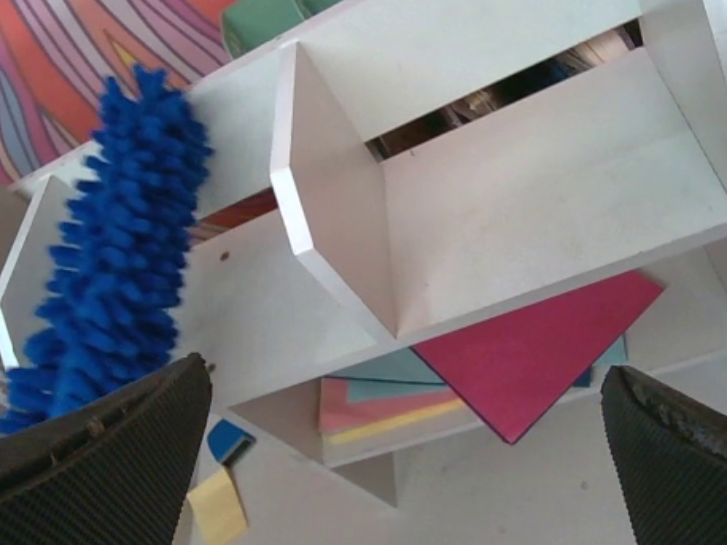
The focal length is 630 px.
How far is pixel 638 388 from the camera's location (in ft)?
0.413

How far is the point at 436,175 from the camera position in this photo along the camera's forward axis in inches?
15.89

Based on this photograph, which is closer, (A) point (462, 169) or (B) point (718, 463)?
(B) point (718, 463)

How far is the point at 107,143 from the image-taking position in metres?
0.350

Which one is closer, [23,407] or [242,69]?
[23,407]

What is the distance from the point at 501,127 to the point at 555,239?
100mm

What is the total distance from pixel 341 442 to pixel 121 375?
0.695ft

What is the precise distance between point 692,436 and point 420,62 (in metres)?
0.308

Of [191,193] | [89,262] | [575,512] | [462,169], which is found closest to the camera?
[89,262]

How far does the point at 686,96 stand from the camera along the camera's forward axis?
1.006ft

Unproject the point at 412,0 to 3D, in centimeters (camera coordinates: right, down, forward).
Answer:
(2.7, -14.4, 33.9)

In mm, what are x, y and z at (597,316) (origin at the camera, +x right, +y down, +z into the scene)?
(161, 31, 420)

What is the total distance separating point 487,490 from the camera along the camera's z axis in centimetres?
53.0

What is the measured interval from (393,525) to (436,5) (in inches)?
16.91

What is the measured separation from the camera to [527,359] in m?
0.427

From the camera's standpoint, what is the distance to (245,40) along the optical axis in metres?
0.689

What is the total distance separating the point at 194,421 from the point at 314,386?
1.187ft

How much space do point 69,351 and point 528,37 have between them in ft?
0.966

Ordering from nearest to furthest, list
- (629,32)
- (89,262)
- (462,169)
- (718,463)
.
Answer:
1. (718,463)
2. (89,262)
3. (462,169)
4. (629,32)

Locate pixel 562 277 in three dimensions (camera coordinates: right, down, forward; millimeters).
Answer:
(102, 2, 316)

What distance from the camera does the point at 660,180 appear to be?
317 millimetres

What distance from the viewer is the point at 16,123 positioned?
2.395ft

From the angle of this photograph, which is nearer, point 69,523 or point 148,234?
point 69,523
